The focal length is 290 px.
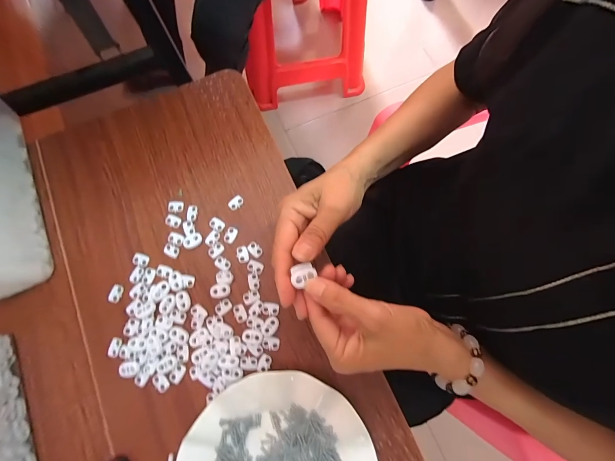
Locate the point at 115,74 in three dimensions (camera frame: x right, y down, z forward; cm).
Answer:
(-30.4, -24.7, 45.3)

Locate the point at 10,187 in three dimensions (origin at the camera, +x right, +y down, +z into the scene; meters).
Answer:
(-0.362, -0.053, 0.349)

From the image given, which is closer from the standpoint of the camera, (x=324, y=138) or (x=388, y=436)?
(x=388, y=436)

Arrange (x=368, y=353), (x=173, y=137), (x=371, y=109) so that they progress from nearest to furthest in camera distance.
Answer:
1. (x=368, y=353)
2. (x=173, y=137)
3. (x=371, y=109)

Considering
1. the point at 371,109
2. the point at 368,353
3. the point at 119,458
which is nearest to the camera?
the point at 368,353

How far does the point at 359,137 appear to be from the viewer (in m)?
0.99

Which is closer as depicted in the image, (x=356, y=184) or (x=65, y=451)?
(x=356, y=184)

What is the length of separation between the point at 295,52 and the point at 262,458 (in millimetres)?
1261

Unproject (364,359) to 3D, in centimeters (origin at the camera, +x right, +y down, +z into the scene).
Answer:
(4.5, 10.2, 22.6)

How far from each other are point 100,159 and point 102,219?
0.281ft

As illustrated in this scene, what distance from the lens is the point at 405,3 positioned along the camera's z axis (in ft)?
3.55

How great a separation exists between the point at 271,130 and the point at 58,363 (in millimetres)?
820

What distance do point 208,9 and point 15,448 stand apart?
27.56 inches

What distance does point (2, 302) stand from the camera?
1.082 feet

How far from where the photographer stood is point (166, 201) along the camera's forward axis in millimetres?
360

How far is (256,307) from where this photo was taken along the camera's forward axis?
32.6 cm

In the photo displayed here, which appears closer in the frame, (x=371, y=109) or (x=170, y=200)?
(x=170, y=200)

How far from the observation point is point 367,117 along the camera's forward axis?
97.9 centimetres

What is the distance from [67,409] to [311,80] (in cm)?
92.8

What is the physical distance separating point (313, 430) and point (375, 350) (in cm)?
13.5

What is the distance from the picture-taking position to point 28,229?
1.111ft

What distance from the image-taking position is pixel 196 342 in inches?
12.43

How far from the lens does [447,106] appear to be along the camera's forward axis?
1.037ft
